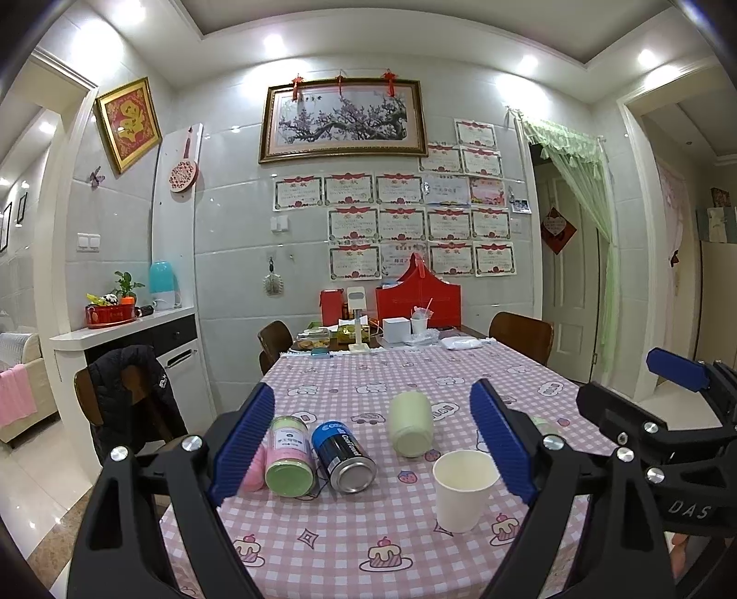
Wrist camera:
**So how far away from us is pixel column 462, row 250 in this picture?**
1.55 meters

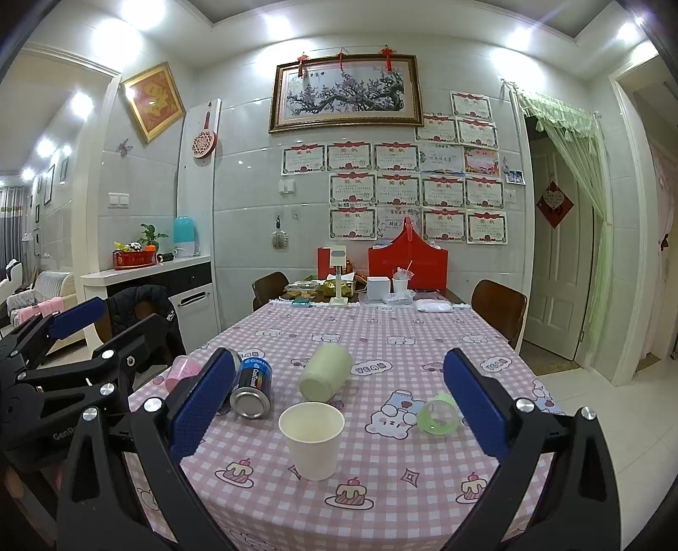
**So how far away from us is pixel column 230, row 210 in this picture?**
1.63 meters

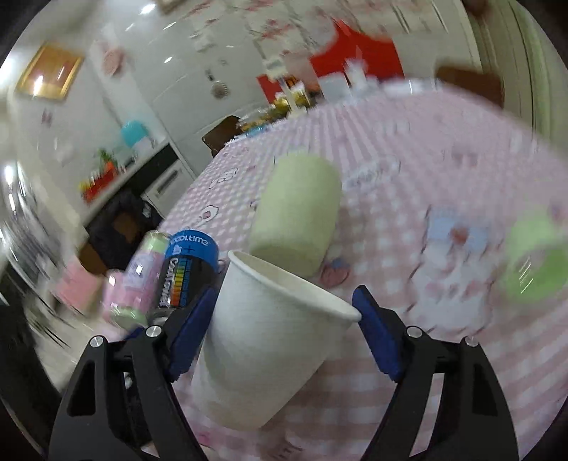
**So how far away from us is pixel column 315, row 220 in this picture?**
0.17 meters

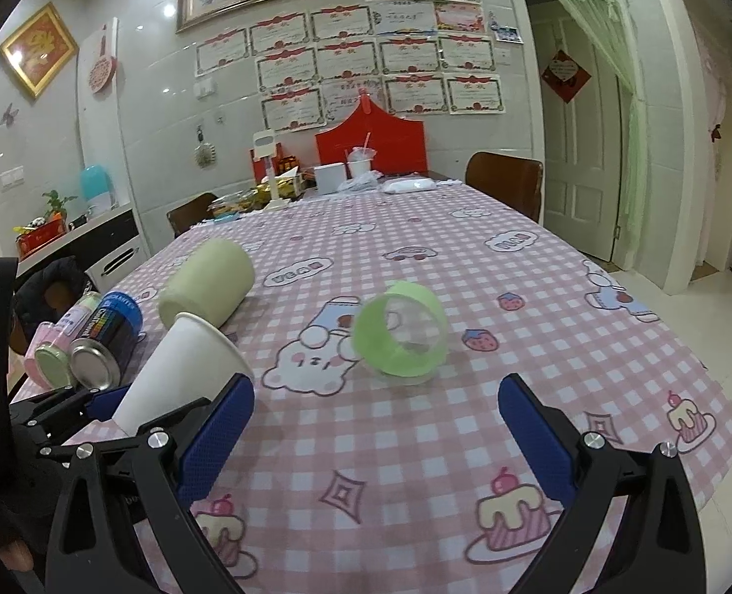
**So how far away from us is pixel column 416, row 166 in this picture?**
1.09 meters

